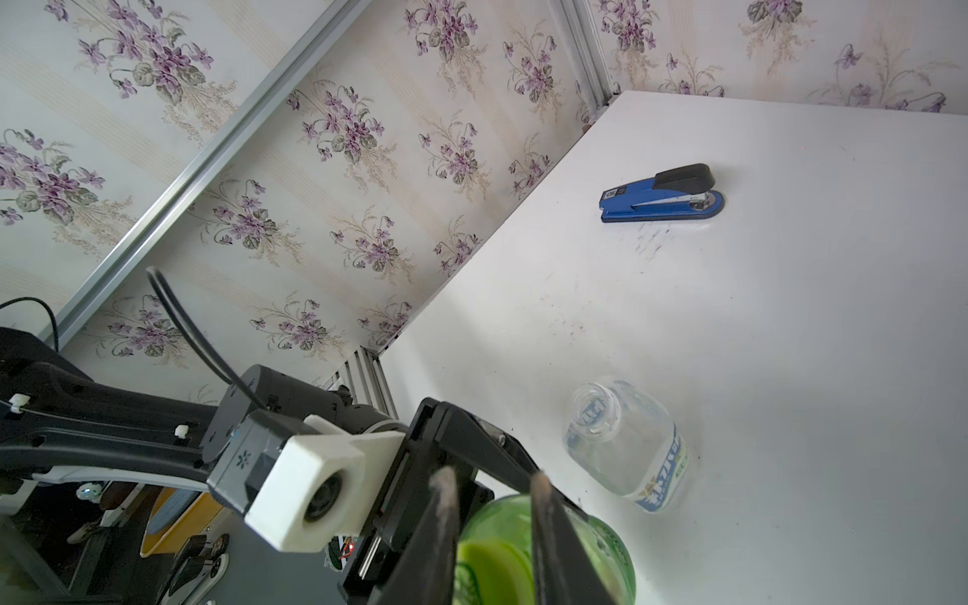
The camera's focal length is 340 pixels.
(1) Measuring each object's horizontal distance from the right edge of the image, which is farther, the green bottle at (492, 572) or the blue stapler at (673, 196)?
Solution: The green bottle.
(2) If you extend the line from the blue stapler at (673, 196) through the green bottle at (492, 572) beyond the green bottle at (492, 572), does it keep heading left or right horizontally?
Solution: Left.
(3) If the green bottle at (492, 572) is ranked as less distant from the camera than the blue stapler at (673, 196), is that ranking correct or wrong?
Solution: Correct.
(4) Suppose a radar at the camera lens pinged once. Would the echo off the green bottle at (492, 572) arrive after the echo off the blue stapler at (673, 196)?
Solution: No.
